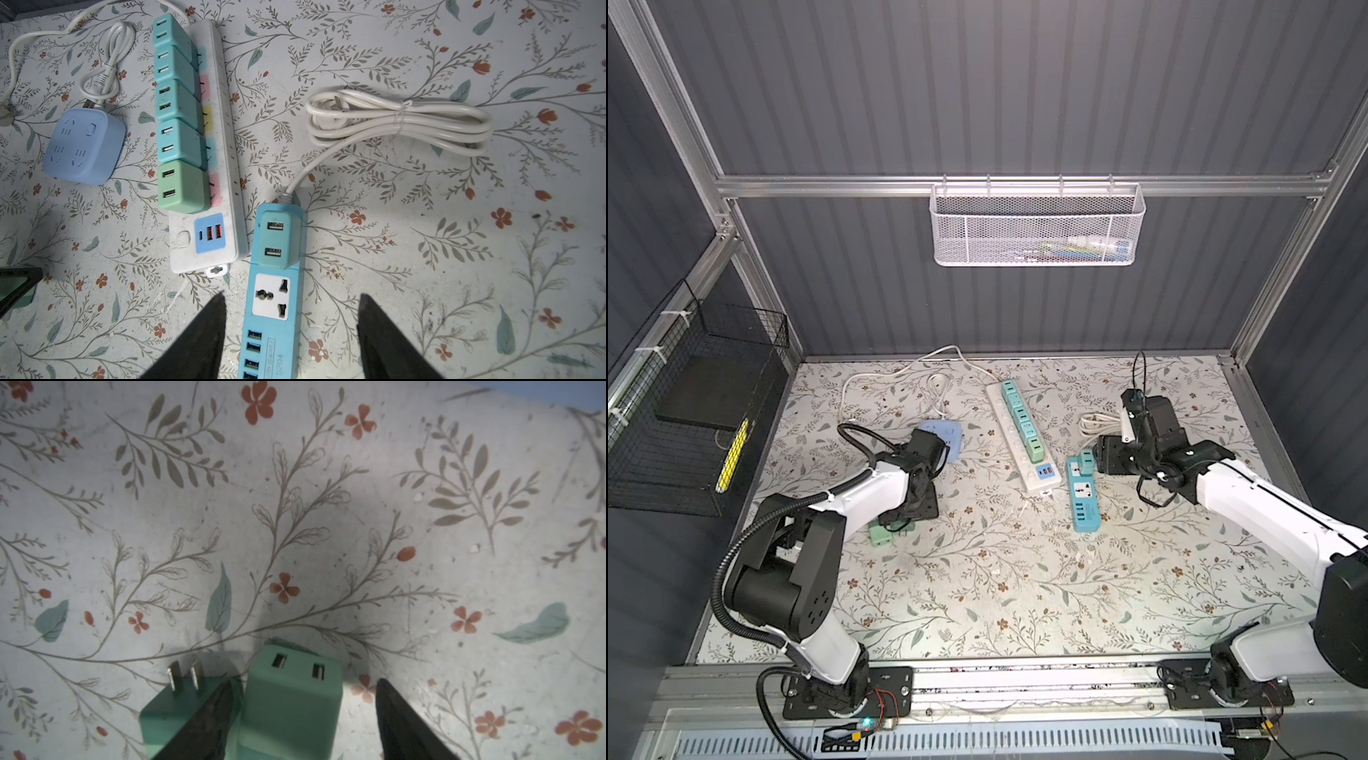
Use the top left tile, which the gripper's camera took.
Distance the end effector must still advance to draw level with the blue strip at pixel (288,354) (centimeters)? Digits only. 4.1
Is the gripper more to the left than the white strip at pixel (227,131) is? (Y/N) N.
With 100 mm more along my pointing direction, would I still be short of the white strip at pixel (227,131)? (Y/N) Y.
